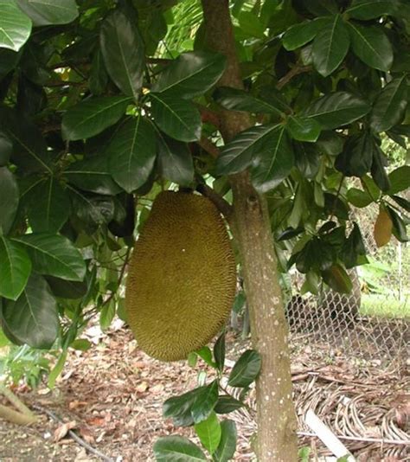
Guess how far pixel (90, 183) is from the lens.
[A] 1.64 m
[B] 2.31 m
A

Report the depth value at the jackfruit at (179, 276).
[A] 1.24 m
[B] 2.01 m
B

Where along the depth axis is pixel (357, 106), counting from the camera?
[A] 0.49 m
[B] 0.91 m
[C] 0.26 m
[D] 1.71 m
D

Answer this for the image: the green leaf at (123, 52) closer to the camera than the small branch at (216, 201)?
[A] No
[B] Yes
B

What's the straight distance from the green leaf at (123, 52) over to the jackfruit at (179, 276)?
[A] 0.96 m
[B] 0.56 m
B

